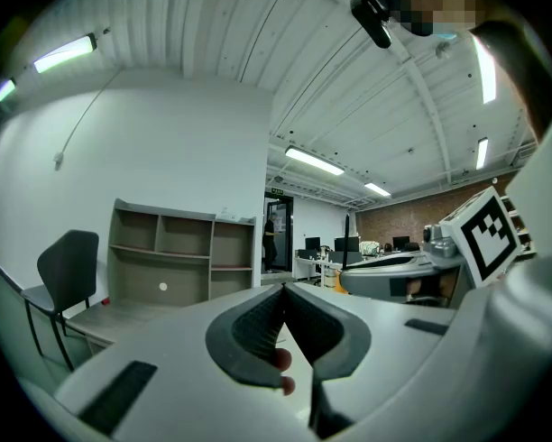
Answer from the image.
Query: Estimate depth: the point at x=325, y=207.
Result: Approximately 458.7 cm
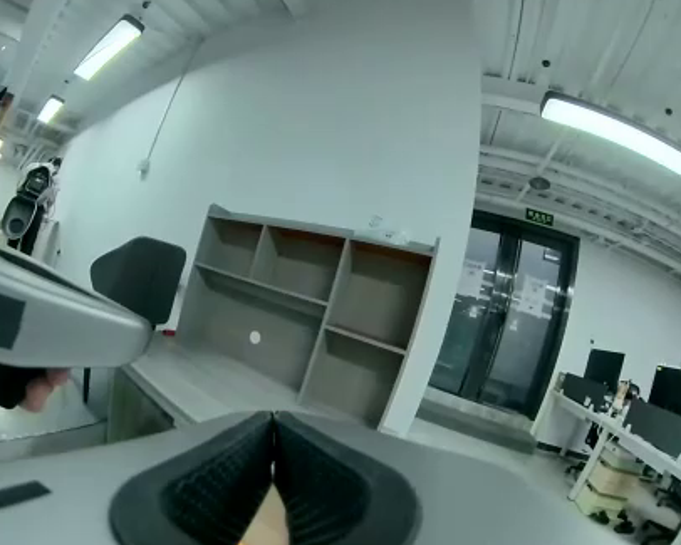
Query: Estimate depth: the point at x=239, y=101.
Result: Approximately 120.0 cm
